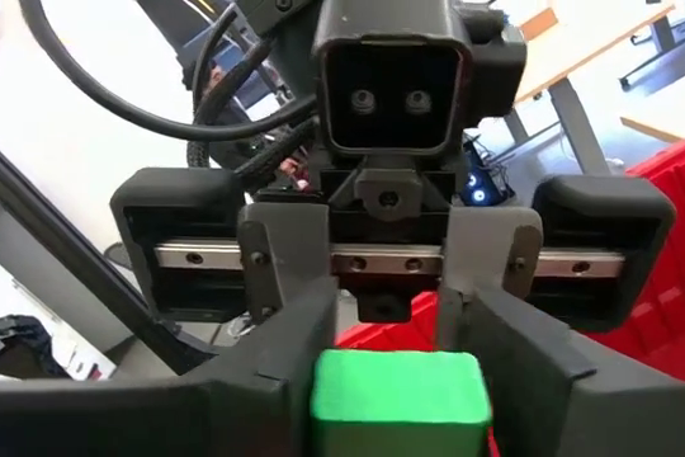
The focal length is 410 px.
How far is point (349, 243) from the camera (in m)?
0.155
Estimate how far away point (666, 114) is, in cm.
75.7
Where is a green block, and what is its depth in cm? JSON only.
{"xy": [398, 404], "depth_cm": 7.1}
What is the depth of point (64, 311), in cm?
391.2
